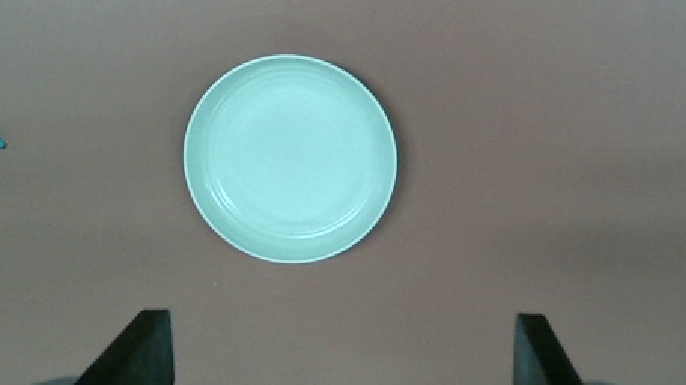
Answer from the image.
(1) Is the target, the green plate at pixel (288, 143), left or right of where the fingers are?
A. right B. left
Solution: B
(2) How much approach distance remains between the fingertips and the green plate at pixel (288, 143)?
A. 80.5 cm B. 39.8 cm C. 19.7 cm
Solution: B
